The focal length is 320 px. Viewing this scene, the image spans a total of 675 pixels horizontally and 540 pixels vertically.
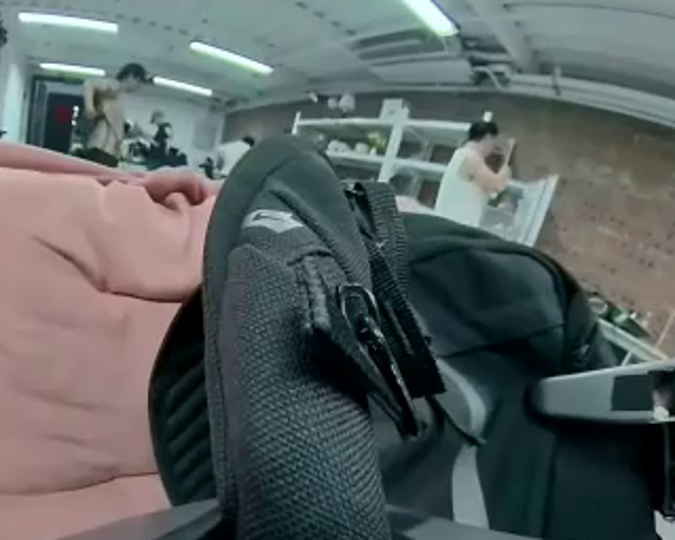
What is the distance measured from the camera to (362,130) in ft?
13.62

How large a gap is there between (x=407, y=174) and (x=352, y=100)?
4.130 feet

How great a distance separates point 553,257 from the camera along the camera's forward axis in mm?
2917

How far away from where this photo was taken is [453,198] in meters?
2.42

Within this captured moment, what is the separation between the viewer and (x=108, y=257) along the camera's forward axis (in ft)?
0.58

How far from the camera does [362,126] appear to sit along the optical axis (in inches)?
155.89

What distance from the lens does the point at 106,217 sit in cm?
18.4

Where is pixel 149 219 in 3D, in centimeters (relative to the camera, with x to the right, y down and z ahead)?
(-13.4, -4.2, 21.0)

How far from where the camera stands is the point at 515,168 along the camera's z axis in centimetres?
321.0

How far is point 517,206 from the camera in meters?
2.82

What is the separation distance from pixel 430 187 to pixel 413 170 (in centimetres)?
30.2

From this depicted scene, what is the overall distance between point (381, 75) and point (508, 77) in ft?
5.46

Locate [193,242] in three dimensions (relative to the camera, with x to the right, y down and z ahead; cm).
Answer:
(-10.8, -2.4, 23.1)

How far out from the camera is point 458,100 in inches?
143.93

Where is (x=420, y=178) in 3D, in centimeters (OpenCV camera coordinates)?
(98.0, -108.5, 388.7)
